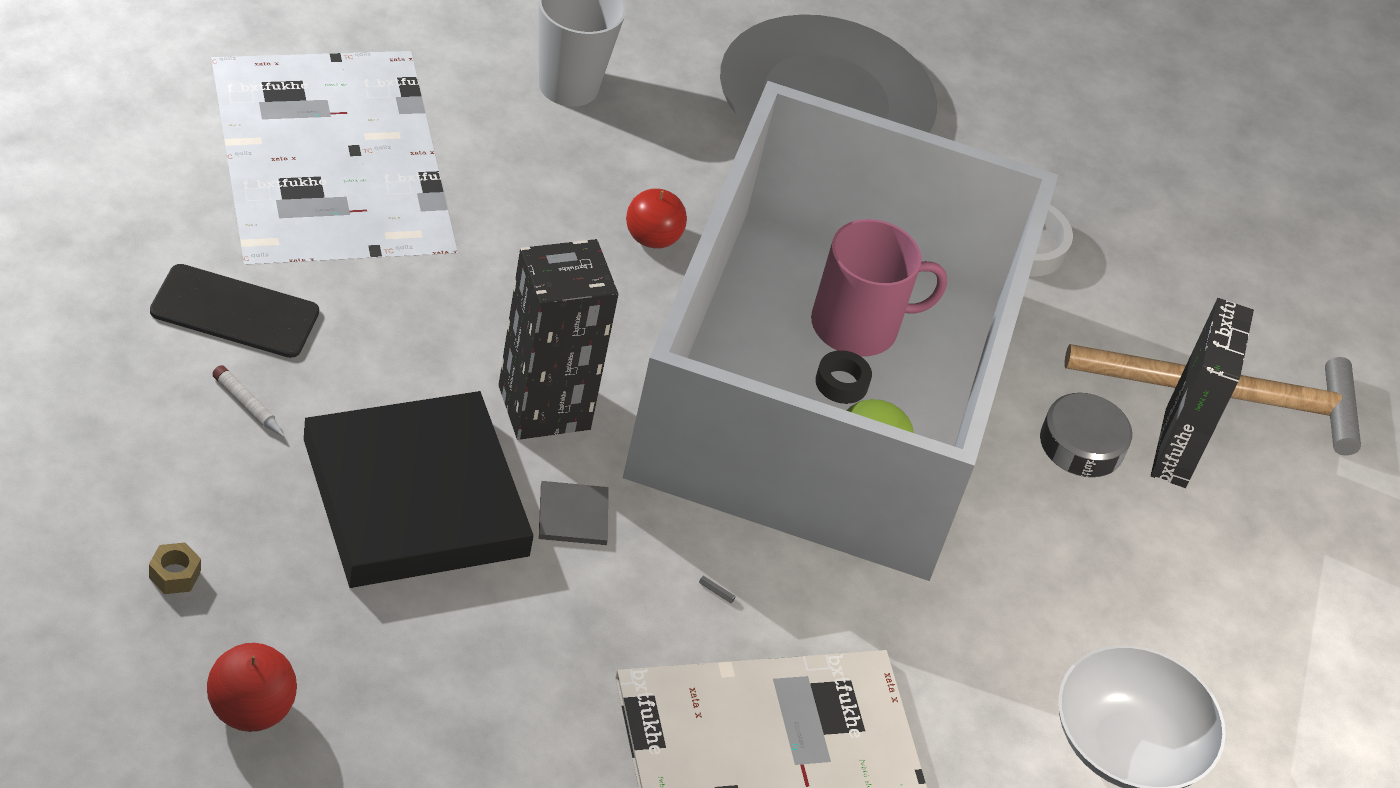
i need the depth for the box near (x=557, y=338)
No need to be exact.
The depth is 225 centimetres.
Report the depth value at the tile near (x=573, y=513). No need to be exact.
Estimated at 230 centimetres.
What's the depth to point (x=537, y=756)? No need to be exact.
Estimated at 213 centimetres.
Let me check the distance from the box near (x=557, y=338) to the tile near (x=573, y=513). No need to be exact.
Approximately 16 centimetres.
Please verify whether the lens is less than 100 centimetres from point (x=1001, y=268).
nope
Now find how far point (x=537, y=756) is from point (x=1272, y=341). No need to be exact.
Looks like 94 centimetres.
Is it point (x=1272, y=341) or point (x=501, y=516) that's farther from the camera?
Point (x=1272, y=341) is further away.
